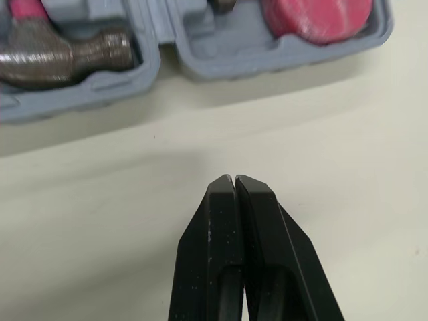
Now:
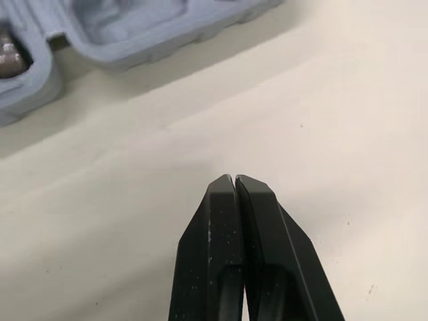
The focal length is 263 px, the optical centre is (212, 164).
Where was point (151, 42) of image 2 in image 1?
[246, 68]
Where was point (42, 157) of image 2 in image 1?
[120, 146]
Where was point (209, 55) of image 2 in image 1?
[281, 86]
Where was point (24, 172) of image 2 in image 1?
[101, 156]
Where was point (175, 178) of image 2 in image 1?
hidden
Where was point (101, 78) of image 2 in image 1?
[187, 85]
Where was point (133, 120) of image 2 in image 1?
[206, 129]
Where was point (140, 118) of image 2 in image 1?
[213, 128]
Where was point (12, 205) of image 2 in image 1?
[83, 185]
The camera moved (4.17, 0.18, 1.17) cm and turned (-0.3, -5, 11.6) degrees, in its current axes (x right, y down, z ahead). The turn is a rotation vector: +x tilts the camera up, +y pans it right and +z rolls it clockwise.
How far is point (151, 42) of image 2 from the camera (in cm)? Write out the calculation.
In image 1: (246, 68)
Lens distortion: small
Without the rotation = (246, 68) rotated by (0.3, 5, -11.6) degrees = (249, 58)
Disparity in x = 249 - 151 = 98 px
Pixels from centre = 249 - 212 = 37 px
Depth = (focal length · move right - pixels from centre · move ahead) / disparity = (263 · 4.17 - 37 · 1.17) / 98 = (1096.71 - 43.29) / 98 = 1053.42 / 98 = 10.7 cm
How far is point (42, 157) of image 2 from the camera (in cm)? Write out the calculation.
In image 1: (120, 146)
Lens distortion: small
Without the rotation = (120, 146) rotated by (0.3, 5, -11.6) degrees = (143, 161)
Disparity in x = 143 - 42 = 101 px
Pixels from centre = 143 - 212 = -69 px
Depth = (focal length · move right - pixels from centre · move ahead) / disparity = (263 · 4.17 - (-69) · 1.17) / 101 = (1096.71 - (-80.73)) / 101 = 1177.44 / 101 = 11.7 cm
